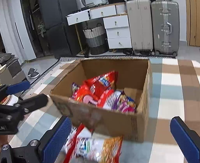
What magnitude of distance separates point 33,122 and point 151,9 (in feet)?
6.623

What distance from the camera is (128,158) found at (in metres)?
0.224

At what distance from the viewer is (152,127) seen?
27.1 cm

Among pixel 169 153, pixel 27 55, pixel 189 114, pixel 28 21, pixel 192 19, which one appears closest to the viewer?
pixel 169 153

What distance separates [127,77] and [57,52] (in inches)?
119.18

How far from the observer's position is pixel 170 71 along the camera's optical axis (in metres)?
0.446

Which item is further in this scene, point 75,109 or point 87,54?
point 87,54

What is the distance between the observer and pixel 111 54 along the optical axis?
2407 millimetres

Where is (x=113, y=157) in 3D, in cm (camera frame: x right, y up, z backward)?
(2.2, -15.1, -20.5)

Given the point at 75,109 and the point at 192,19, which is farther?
the point at 192,19

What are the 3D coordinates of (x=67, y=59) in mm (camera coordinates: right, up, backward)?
(-844, 560, -2918)

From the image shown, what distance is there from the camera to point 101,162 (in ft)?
0.607

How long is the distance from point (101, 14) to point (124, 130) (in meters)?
2.202

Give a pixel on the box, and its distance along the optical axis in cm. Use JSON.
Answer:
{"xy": [115, 123], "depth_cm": 22.6}

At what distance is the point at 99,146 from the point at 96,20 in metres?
2.632

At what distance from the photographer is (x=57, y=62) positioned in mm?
2823

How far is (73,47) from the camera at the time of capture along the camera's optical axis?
2.849 m

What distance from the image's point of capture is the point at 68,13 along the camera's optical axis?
2425 mm
